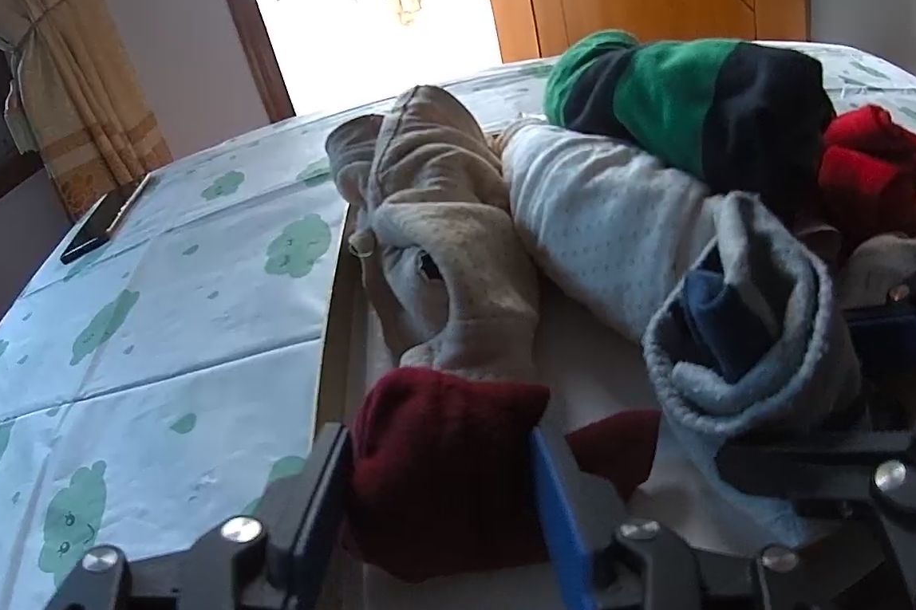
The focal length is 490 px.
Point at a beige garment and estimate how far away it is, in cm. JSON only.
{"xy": [445, 246], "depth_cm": 13.0}
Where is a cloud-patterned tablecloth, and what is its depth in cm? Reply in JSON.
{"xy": [134, 367], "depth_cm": 19.4}
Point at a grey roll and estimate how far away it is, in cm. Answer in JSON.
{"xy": [756, 326], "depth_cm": 7.8}
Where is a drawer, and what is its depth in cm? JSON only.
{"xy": [335, 342], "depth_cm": 14.9}
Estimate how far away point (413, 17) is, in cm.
171.9
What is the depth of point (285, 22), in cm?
152.7
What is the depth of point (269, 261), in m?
0.235
